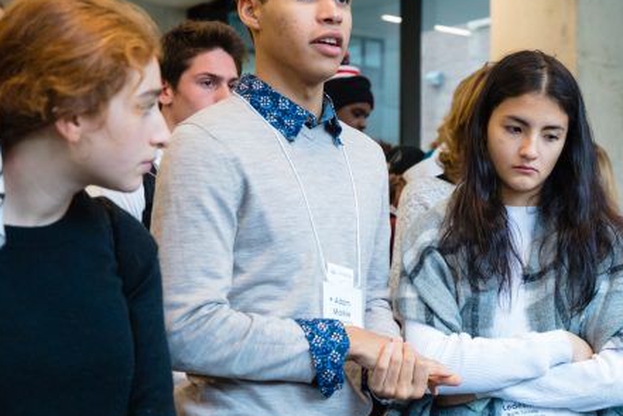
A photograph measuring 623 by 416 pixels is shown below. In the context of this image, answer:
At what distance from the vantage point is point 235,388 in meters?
1.35

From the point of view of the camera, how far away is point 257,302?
1374 millimetres

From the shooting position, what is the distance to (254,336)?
129 cm

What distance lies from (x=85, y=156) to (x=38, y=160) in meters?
0.05

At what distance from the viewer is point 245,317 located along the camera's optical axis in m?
1.30

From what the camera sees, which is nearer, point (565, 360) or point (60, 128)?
point (60, 128)

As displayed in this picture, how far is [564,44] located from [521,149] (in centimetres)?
385

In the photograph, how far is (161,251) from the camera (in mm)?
1350

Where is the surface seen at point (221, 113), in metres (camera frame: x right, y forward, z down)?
(-0.13, 1.43, -0.13)

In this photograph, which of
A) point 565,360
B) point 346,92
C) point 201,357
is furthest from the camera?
point 346,92

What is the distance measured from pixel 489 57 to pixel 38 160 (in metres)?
5.45

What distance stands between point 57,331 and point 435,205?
892 millimetres

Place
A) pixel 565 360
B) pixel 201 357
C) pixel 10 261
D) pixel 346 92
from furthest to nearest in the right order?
pixel 346 92
pixel 565 360
pixel 201 357
pixel 10 261

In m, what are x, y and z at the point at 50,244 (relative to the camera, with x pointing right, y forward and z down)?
(-0.27, 1.06, 0.04)

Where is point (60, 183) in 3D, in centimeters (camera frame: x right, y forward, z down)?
(-26, 107, -2)

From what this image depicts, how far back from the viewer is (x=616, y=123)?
5.34 m

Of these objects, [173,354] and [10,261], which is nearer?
[10,261]

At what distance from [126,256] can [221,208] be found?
0.22 meters

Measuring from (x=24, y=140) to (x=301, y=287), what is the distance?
1.51 ft

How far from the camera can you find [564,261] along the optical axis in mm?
1641

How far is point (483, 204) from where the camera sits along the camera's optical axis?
1.70m

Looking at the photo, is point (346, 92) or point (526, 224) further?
point (346, 92)

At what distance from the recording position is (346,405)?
140 cm
